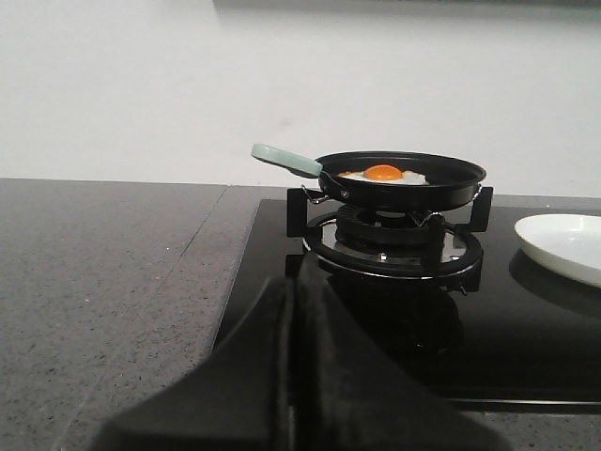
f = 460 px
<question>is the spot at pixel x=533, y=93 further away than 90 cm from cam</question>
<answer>No.</answer>
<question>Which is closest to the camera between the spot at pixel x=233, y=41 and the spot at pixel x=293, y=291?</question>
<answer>The spot at pixel x=293, y=291.</answer>
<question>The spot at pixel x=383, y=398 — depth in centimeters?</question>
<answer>6.6 cm.</answer>
